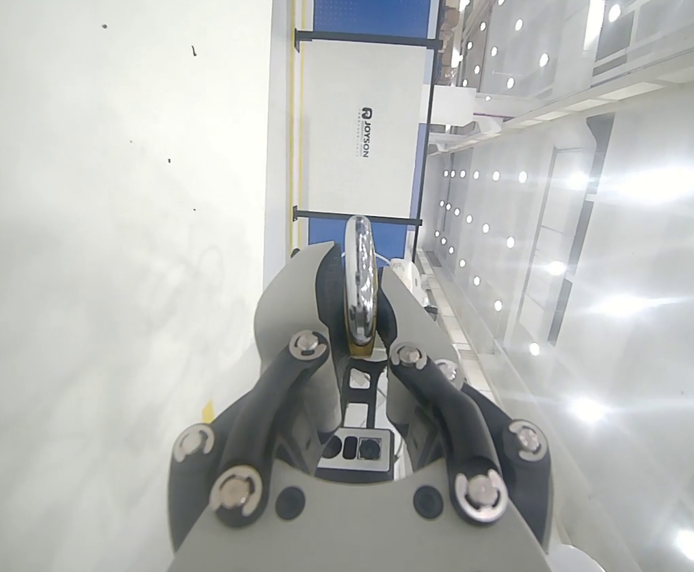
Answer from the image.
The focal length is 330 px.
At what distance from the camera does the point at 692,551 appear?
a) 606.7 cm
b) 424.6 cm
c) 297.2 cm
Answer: c
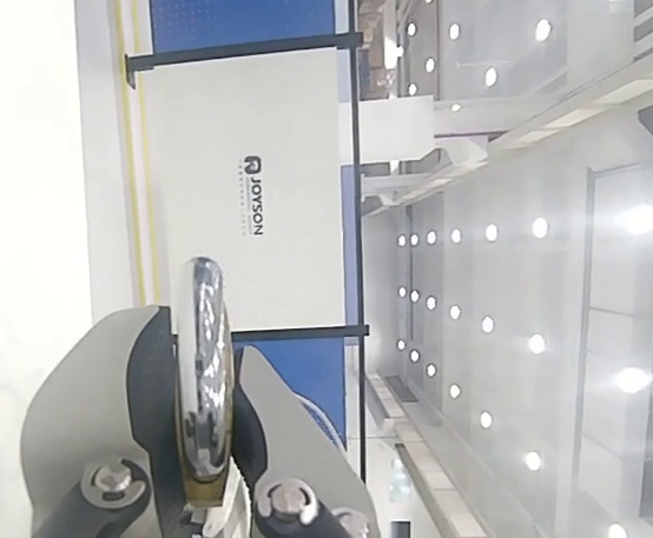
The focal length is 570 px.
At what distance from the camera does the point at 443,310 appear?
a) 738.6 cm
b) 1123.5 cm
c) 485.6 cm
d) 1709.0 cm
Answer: a
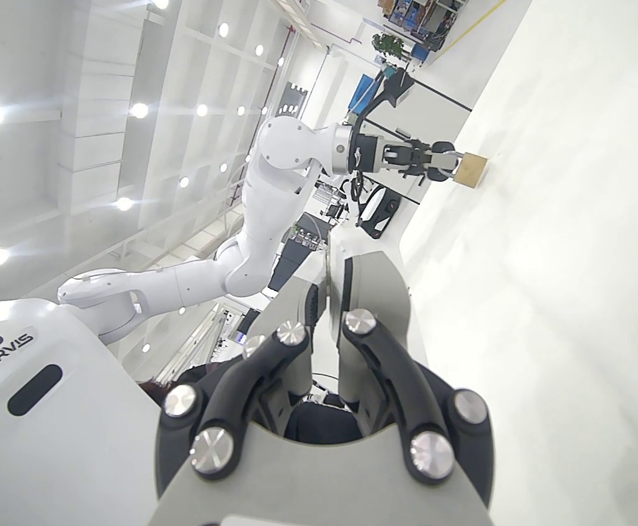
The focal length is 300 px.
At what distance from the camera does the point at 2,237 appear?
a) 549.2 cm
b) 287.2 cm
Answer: b
